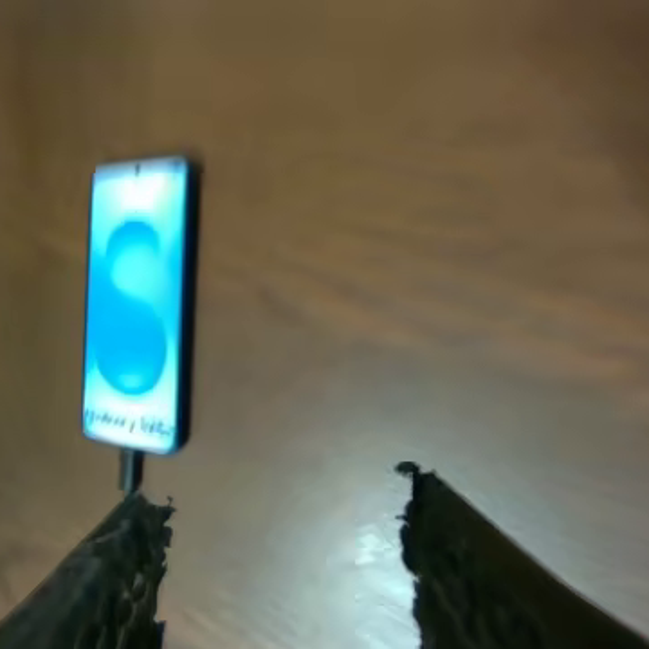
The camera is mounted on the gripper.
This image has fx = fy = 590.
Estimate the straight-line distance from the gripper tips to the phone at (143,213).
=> 10.3 in
